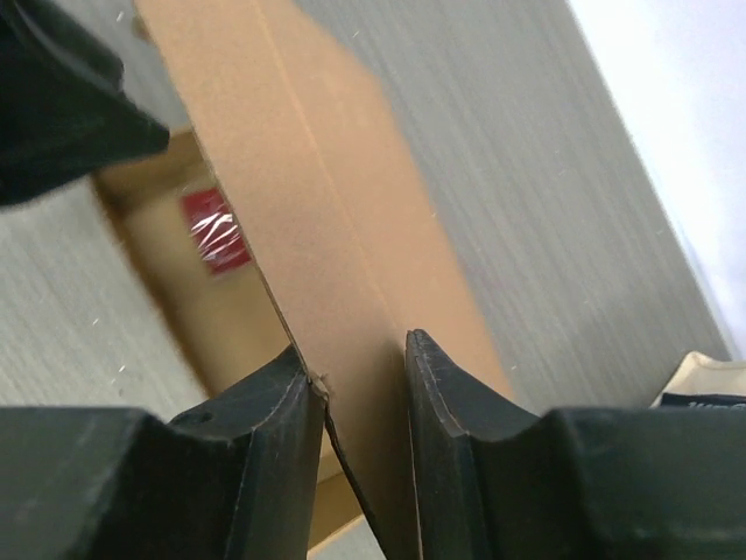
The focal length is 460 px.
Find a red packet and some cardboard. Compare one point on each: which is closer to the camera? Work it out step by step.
Red packet: pixel (213, 226), depth ≈ 31.8 cm
Cardboard: pixel (307, 152), depth ≈ 13.4 cm
Compare the depths: 13.4 < 31.8
Closer: cardboard
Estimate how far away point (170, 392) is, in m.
0.304
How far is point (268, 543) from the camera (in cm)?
7.4
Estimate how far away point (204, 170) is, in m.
0.320
